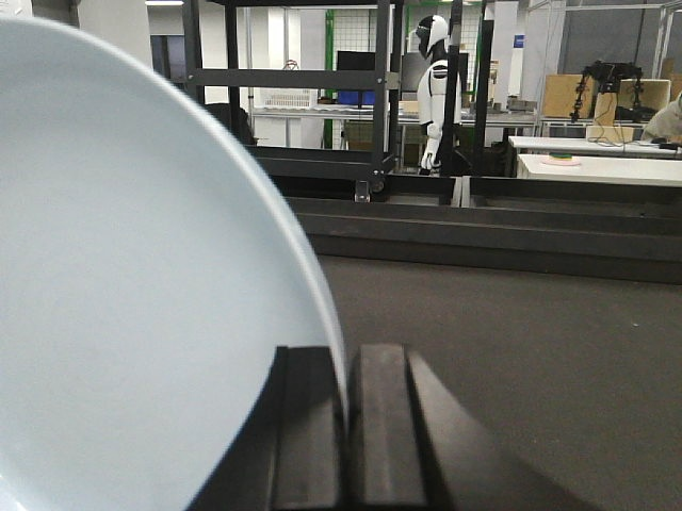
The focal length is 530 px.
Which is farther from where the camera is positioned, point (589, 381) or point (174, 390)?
point (589, 381)

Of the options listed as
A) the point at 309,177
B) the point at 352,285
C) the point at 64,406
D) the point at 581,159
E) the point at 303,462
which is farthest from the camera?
the point at 581,159

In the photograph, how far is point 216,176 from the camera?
5.06 inches

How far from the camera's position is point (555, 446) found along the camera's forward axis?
518mm

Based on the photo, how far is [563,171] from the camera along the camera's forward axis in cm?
213.4

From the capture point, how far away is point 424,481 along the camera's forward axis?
7.1 cm

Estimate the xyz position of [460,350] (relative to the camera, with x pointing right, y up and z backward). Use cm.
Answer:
(15.7, -14.9, -68.9)

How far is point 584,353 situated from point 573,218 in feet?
1.934

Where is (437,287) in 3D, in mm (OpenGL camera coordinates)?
(163, -85, -883)

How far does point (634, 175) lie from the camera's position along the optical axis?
2.084 m

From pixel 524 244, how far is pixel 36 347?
890mm

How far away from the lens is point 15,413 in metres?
0.165

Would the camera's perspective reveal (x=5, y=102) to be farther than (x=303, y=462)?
Yes

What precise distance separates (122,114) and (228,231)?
41mm

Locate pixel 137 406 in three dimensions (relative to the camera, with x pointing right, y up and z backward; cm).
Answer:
(-6.0, -5.0, -15.6)

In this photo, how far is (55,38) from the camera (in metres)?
0.124

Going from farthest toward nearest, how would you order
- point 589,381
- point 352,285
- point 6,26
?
point 352,285, point 589,381, point 6,26

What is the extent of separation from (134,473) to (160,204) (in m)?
0.082

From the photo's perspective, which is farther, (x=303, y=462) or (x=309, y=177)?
(x=309, y=177)

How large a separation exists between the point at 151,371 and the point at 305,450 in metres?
0.093

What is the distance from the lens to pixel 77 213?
15.2cm

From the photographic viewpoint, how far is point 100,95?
137 mm

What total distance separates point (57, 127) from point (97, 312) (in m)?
0.054
